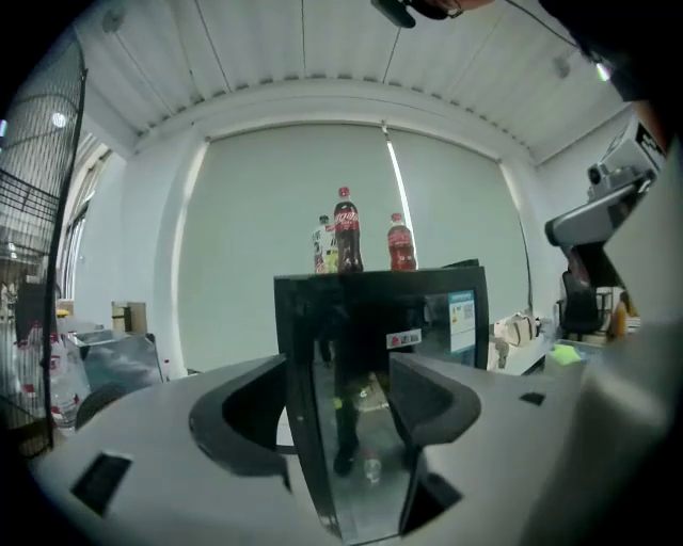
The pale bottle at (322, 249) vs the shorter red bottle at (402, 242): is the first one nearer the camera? No
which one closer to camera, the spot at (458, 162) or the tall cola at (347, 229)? It looks like the tall cola at (347, 229) is nearer.
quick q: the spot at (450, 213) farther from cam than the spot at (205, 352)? Yes
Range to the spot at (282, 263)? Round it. The depth is 102cm.
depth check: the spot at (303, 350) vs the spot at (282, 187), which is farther I think the spot at (282, 187).
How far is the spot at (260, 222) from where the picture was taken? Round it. Around 103cm.
